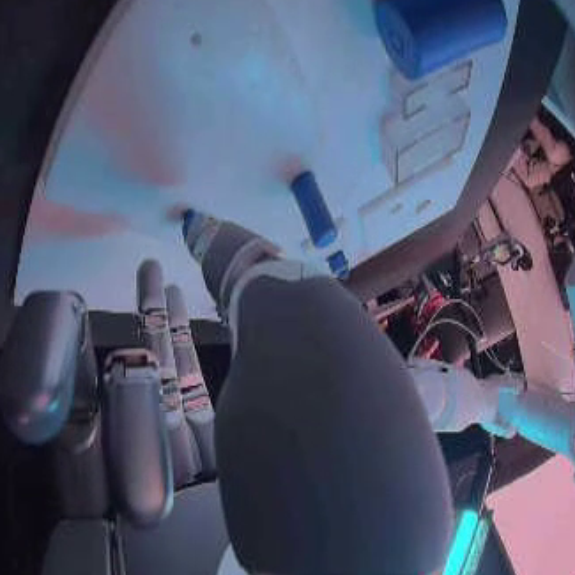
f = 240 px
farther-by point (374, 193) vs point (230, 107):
123 millimetres
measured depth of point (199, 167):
121 millimetres
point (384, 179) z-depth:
211 millimetres
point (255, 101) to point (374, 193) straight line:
153 millimetres
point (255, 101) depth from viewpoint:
106 millimetres
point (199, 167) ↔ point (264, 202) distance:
59 millimetres
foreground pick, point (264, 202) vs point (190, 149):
point (190, 149)
